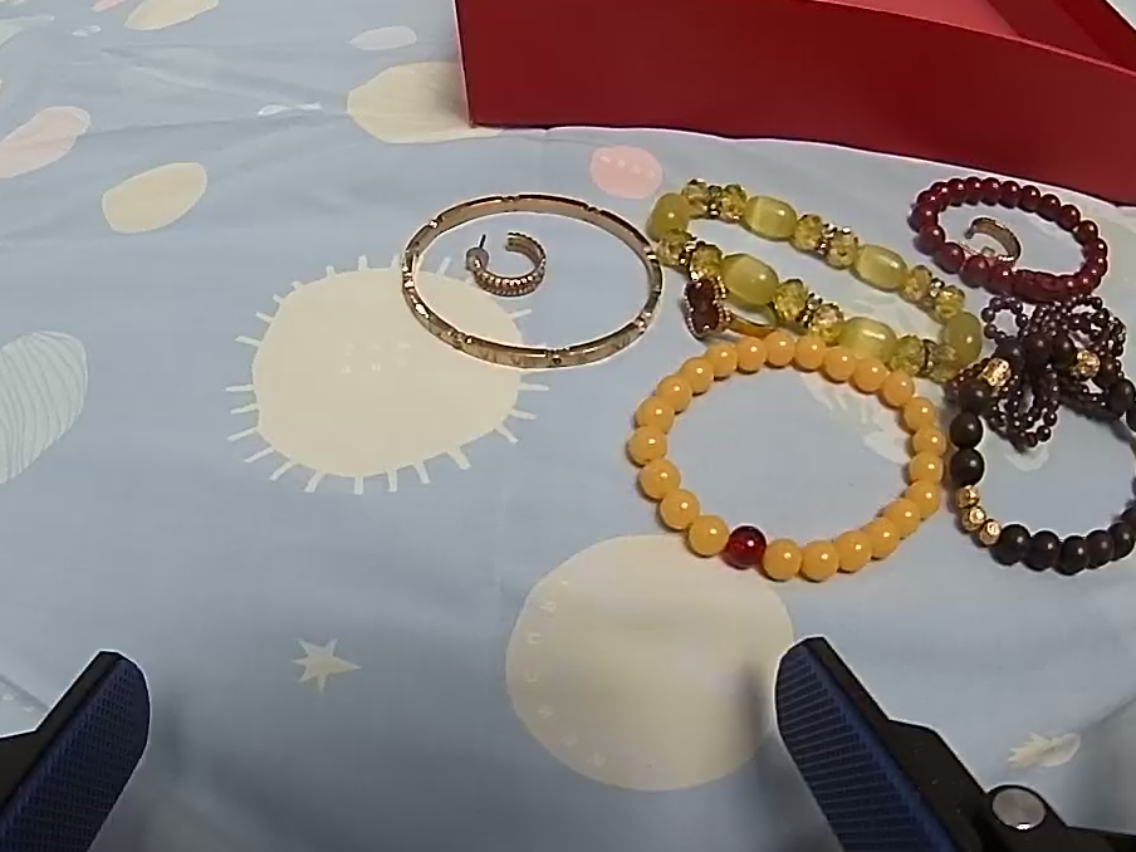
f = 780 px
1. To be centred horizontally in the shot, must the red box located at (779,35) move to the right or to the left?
left
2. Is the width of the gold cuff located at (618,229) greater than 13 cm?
no
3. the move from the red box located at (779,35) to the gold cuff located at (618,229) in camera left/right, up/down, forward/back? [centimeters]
left: 4.5, down: 5.5, forward: 1.2
